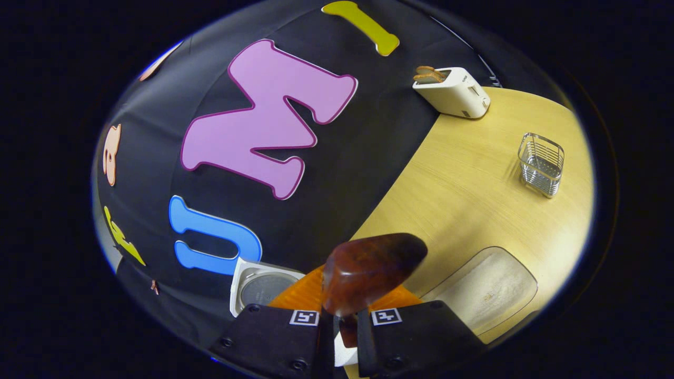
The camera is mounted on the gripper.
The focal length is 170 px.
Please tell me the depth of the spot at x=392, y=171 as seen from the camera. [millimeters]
521 mm

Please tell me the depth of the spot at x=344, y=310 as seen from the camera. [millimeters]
67 mm

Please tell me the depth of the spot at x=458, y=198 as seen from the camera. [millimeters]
358 mm

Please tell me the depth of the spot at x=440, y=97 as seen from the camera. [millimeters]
359 mm

